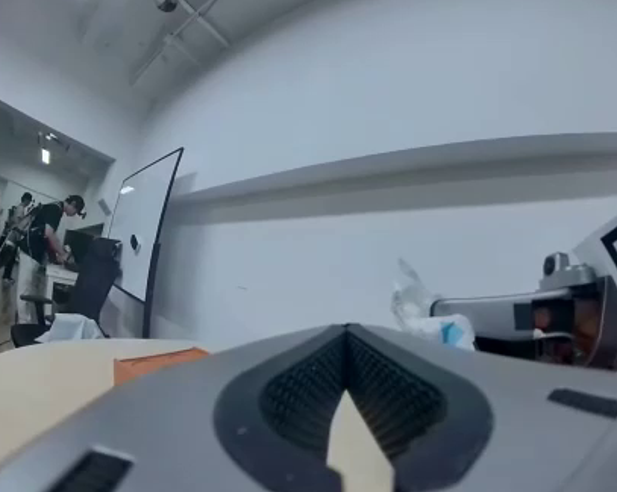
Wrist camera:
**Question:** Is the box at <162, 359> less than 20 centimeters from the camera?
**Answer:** no

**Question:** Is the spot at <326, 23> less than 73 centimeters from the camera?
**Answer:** no

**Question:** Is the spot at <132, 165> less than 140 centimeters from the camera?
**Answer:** no

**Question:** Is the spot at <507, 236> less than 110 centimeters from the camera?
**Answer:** yes

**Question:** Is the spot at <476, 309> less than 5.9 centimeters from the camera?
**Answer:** no

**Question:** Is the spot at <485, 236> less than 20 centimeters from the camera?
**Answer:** no

